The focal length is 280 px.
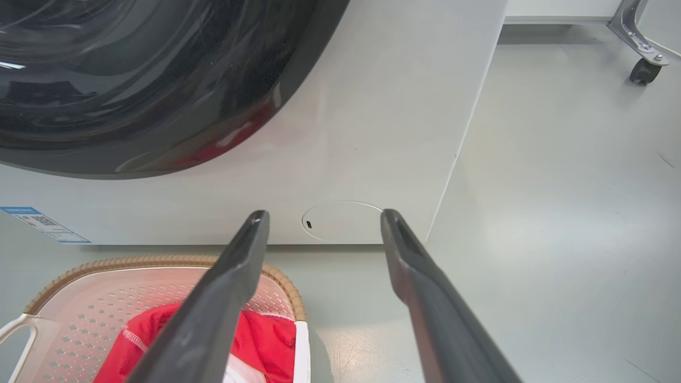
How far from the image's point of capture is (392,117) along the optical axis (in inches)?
8.22

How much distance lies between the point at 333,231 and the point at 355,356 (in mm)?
158

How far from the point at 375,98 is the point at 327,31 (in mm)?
57

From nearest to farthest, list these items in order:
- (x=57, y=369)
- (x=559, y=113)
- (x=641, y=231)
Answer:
(x=57, y=369), (x=641, y=231), (x=559, y=113)

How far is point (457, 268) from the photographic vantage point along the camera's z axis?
1.290ft

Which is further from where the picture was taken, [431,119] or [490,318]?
[490,318]

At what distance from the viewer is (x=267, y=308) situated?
294mm

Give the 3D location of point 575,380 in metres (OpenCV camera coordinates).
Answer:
(0.263, 0.210, 0.293)

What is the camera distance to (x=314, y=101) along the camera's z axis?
0.198 meters

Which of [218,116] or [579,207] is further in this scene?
[579,207]

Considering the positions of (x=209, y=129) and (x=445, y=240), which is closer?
(x=209, y=129)

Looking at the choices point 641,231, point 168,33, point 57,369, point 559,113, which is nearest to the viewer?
point 168,33

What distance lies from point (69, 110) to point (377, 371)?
37.6 cm

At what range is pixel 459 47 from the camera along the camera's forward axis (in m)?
0.173

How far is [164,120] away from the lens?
19.2 centimetres

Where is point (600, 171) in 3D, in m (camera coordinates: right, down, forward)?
(0.448, -0.034, 0.484)

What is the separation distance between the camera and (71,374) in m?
0.282

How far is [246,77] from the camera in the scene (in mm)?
171

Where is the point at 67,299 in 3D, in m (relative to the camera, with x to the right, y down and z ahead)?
(-0.302, 0.119, 0.289)

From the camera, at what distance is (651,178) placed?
466 mm

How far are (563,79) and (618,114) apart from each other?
0.145 meters

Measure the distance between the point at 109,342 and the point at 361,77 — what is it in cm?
41.5

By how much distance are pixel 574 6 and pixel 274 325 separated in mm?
920
